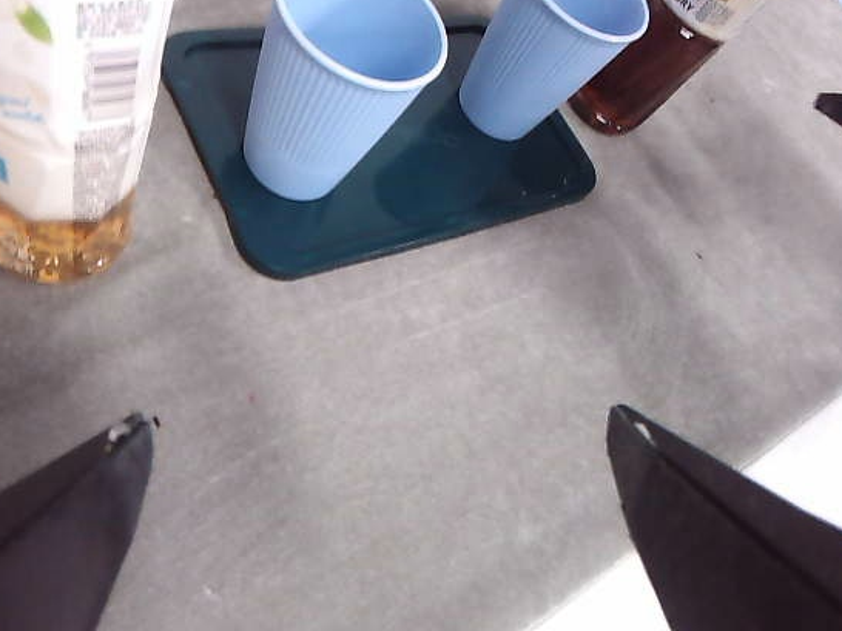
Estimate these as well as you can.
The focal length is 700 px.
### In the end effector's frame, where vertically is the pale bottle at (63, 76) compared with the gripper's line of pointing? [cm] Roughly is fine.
5 up

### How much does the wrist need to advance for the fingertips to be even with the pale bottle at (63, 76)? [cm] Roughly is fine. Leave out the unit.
11

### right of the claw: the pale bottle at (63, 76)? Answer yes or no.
No.

